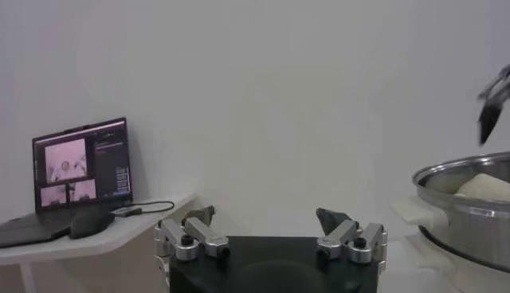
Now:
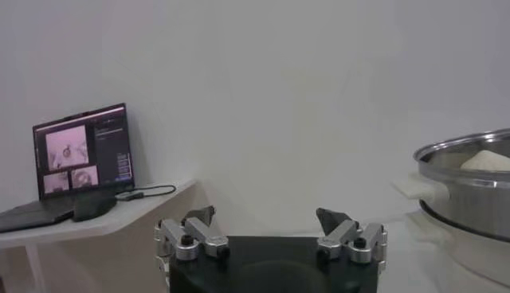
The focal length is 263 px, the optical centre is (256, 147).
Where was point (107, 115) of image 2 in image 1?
[108, 129]
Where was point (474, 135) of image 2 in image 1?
[471, 158]
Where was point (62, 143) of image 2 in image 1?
[61, 156]
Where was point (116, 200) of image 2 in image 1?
[114, 216]
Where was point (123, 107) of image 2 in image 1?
[124, 121]
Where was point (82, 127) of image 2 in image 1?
[82, 141]
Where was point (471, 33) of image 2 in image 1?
[466, 56]
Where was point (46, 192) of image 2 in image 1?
[43, 205]
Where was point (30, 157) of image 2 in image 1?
[28, 169]
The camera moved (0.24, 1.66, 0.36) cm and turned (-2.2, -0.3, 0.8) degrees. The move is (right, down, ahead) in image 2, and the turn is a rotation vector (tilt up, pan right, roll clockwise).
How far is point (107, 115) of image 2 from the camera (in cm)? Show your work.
In image 1: (108, 129)
Lens distortion: small
Corrected for the turn = (108, 129) rotated by (2.2, 0.3, -0.8) degrees = (109, 121)
Shift in y = 121 - 115 = 6 px, too small to triangulate
Depth by eye ≈ 79.2 cm
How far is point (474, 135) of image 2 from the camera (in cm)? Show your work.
In image 1: (471, 158)
Lens distortion: small
Corrected for the turn = (471, 158) rotated by (2.2, 0.3, -0.8) degrees = (473, 145)
Shift in y = 145 - 135 = 10 px
Pixels from centre = 145 - 147 = -2 px
Depth = (focal length × move down - pixels from centre × move ahead) / shift = (263 × 1.66 - (-2) × 0.36) / 10 = (436.58 - (-0.72)) / 10 = 437.3 / 10 = 43.7 cm
